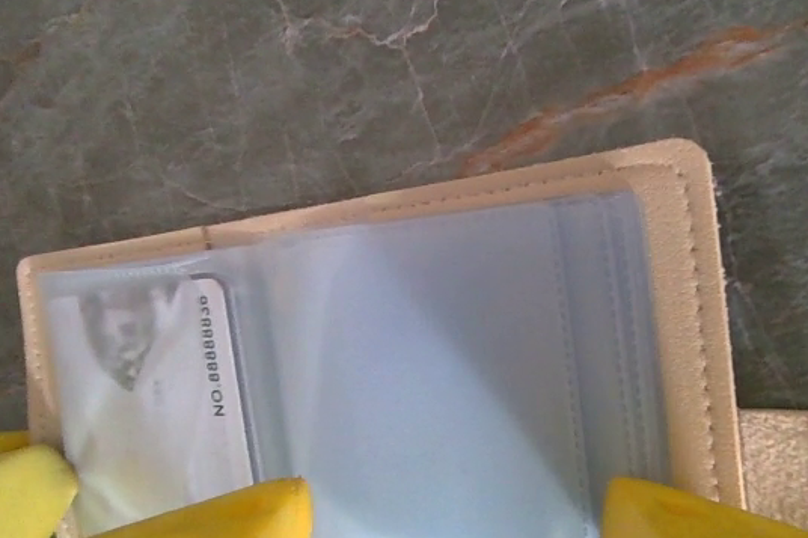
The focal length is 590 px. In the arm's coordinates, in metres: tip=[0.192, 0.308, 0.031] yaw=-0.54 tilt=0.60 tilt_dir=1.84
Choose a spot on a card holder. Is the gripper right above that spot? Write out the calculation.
Card holder: at (679, 306)
Spot straight below the gripper: (480, 490)
Offset right in the picture ≈ 0.031 m
Offset up in the picture ≈ 0.032 m
Picture right, in the arm's axes = (cos(yaw), sin(yaw)) = (cos(-0.54), sin(-0.54)) = (0.858, -0.514)
Picture up, in the arm's axes = (-sin(yaw), cos(yaw)) = (0.514, 0.858)
Move = offset right × picture right + offset up × picture up = 0.031 × (0.858, -0.514) + 0.032 × (0.514, 0.858) = (0.043, 0.012) m
Goal = tip + move = (0.192, 0.308) + (0.043, 0.012) = (0.235, 0.320) m
Length of the move = √(0.043² + 0.012²) = 0.045 m
Lined up (within 0.02 m)? 0.045 ≥ 0.02, so no
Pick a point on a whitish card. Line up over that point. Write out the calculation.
Whitish card: at (151, 398)
Spot straight below the gripper: (480, 490)
Offset right in the picture ≈ -0.075 m
Offset up in the picture ≈ 0.010 m
Picture right, in the arm's axes = (cos(yaw), sin(yaw)) = (cos(-0.54), sin(-0.54)) = (0.858, -0.514)
Picture up, in the arm's axes = (-sin(yaw), cos(yaw)) = (0.514, 0.858)
Move = offset right × picture right + offset up × picture up = -0.075 × (0.858, -0.514) + 0.010 × (0.514, 0.858) = (-0.059, 0.047) m
Goal = tip + move = (0.192, 0.308) + (-0.059, 0.047) = (0.133, 0.355) m
Length of the move = √((-0.059)² + 0.047²) = 0.075 m
Lined up already (within 0.02 m)? 0.075 ≥ 0.02, so no
